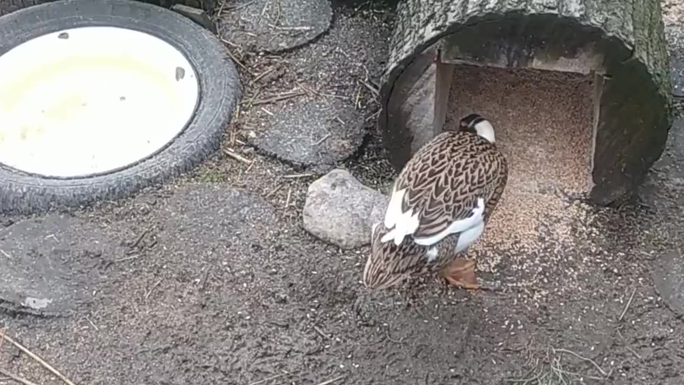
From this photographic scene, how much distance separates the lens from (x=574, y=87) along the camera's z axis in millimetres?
3736

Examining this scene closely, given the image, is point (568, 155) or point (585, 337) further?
point (568, 155)

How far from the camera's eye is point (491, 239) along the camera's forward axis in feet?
10.5

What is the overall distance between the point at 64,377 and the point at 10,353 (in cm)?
20

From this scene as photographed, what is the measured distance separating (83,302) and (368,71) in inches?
59.1

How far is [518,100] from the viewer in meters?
3.71

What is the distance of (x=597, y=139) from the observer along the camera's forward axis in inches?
122

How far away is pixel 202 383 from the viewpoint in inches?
108

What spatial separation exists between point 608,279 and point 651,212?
1.24ft

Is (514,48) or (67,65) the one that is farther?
(67,65)

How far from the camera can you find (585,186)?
337 centimetres

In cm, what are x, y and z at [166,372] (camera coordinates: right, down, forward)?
(-51, 53, 277)

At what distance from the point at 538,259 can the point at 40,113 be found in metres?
1.93

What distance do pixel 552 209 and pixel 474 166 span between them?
1.59ft

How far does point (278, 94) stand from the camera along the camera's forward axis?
3727 millimetres

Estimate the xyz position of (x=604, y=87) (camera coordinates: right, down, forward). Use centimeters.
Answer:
(81, -32, 292)

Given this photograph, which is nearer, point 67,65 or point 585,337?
point 585,337

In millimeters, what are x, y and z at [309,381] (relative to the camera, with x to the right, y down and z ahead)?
(-94, 549, 2754)

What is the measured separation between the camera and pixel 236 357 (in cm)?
281

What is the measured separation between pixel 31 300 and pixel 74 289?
0.13 metres

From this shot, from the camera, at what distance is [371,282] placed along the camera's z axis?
2.76 m
